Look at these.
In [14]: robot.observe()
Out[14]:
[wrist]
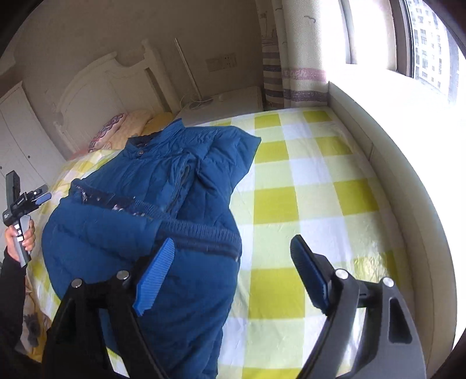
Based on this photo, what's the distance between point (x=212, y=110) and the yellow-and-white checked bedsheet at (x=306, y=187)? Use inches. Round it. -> roughly 30 inches
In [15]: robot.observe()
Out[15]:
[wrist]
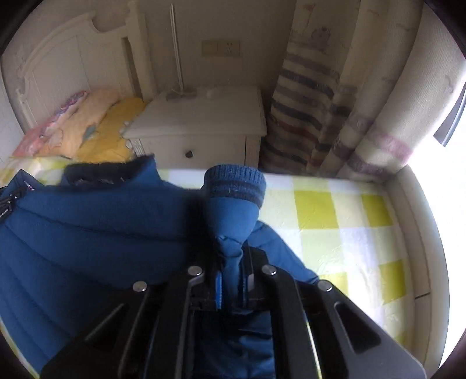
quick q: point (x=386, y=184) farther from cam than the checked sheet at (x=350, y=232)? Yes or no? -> yes
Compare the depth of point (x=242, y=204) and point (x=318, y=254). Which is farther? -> I'd go with point (x=318, y=254).
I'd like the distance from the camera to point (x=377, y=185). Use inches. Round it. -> The depth is 9 inches.
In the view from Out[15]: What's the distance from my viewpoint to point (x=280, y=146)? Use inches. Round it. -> I'd say 25 inches.
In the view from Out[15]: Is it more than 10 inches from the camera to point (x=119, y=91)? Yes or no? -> yes
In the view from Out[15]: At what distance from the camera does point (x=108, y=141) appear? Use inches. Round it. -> About 22 inches.
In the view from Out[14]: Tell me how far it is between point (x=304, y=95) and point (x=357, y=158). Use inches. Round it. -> Around 8 inches.
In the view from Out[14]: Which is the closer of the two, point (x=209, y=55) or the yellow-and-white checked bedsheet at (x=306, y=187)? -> The yellow-and-white checked bedsheet at (x=306, y=187) is nearer.
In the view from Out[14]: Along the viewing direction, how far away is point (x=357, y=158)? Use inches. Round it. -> Approximately 9 inches.
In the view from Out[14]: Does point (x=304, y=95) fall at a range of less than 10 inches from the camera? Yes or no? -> no
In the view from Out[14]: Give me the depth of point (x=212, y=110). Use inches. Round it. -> That's 33 inches.
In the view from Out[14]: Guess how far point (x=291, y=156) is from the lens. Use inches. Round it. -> Point (x=291, y=156) sits about 11 inches away.
